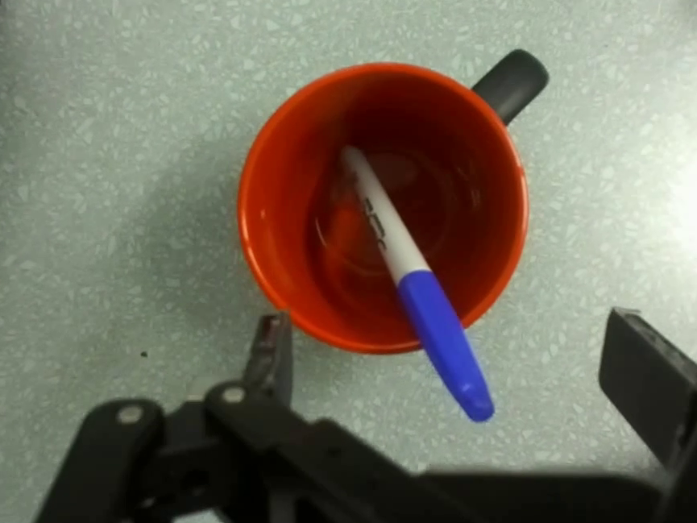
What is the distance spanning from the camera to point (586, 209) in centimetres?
25.5

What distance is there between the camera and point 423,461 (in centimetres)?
26.6

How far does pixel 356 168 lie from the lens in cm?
22.7

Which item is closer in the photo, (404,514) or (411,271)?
(404,514)

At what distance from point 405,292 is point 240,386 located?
6.9 centimetres

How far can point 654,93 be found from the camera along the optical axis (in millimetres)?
250

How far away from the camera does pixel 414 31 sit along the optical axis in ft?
0.840

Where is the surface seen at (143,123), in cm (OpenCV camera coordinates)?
(-9.4, -6.3, 26.8)

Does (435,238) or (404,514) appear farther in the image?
(435,238)

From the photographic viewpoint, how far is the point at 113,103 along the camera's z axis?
0.880 ft

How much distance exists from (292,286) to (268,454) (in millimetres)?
106

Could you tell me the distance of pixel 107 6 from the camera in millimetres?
266

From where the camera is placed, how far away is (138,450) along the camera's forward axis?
0.098 meters

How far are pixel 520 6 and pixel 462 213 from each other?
0.093 meters

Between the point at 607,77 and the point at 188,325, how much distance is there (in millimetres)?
212

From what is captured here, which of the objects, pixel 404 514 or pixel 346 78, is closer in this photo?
pixel 404 514

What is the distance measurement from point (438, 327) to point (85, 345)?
0.190 m

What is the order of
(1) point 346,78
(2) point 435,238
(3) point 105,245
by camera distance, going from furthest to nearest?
(3) point 105,245 → (2) point 435,238 → (1) point 346,78

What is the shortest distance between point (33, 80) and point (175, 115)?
0.070 m

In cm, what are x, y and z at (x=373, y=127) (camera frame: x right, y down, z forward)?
(0.9, -5.1, 22.6)

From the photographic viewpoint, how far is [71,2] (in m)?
0.267

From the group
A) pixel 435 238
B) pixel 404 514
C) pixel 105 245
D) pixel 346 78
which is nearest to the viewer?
pixel 404 514

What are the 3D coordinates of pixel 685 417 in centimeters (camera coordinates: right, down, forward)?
(7.0, 3.3, 12.6)
